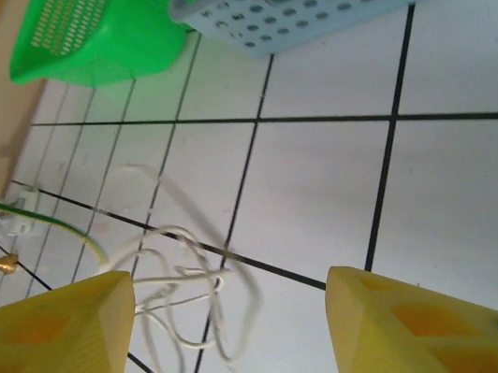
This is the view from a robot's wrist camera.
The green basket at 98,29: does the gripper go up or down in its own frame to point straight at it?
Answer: up
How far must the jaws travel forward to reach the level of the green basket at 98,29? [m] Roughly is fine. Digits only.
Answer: 0.24
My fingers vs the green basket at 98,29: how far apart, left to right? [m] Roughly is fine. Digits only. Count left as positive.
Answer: 0.10
